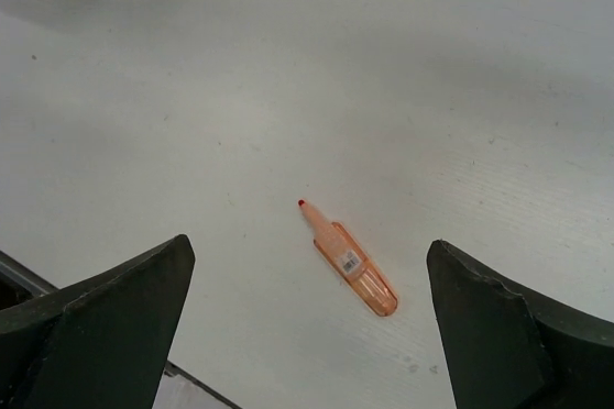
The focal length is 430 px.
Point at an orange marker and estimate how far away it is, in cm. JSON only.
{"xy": [335, 242], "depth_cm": 34.5}
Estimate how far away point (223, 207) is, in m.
0.39
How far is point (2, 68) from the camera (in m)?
0.49
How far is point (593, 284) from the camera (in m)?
0.30
